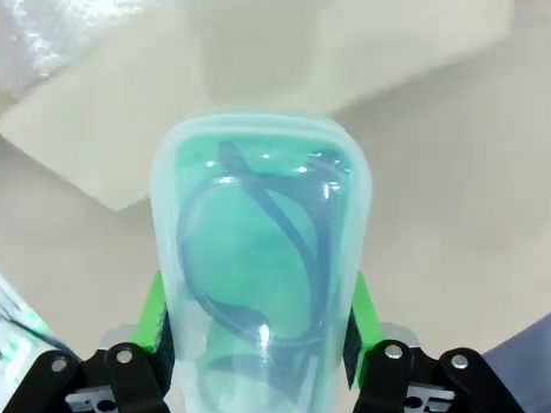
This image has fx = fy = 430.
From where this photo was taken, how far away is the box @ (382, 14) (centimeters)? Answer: roughly 23 cm
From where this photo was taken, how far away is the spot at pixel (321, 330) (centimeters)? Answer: roughly 13 cm
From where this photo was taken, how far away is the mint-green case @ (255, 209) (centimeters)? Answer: roughly 12 cm
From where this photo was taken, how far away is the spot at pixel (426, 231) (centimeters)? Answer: roughly 38 cm
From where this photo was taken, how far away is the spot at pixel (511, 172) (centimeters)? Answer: roughly 36 cm
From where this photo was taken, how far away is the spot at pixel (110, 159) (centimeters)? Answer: roughly 27 cm
